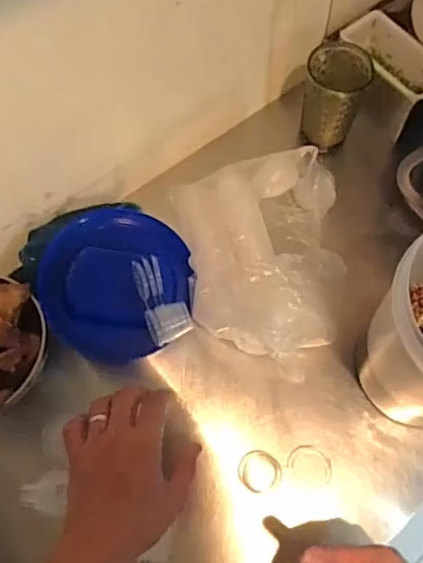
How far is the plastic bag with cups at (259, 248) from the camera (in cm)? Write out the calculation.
Opposite edges: (293, 148), (293, 381)
Real span ≈ 26.5 cm
Span in pixels = 381 - 148 = 233 px
Focal length ≈ 520 px
Distance = focal length * real span / span in pixels = 520 * 26.5 / 233 = 59.1 cm
